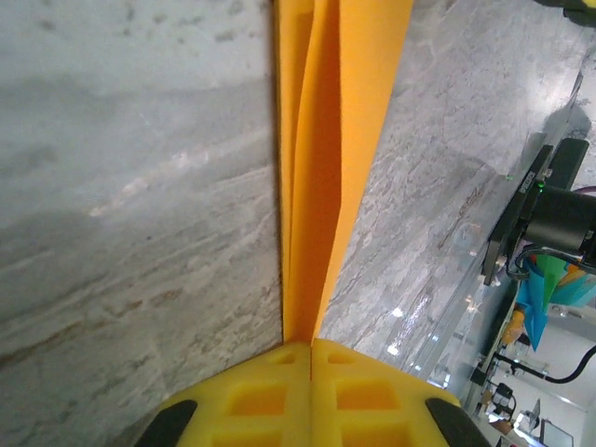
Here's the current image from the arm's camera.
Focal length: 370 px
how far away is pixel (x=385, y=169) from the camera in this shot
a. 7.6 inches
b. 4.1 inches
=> b.
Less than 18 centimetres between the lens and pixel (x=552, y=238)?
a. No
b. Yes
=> a.
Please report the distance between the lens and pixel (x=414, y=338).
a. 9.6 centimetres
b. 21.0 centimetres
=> b.
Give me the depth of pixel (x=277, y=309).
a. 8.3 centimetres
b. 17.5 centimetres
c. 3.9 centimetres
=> a.
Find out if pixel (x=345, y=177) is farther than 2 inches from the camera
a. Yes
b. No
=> a.
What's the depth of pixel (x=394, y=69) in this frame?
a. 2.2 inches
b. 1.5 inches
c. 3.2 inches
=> c.
